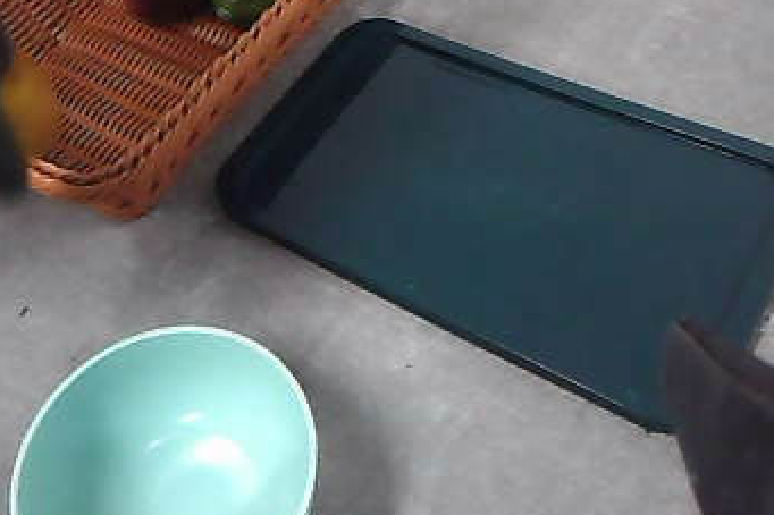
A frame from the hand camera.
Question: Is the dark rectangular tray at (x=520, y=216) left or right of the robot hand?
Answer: Right

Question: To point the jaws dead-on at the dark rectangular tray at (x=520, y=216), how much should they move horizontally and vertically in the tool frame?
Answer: Right by 115 millimetres, down by 159 millimetres

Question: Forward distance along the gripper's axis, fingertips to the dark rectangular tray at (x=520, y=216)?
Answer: 346 millimetres

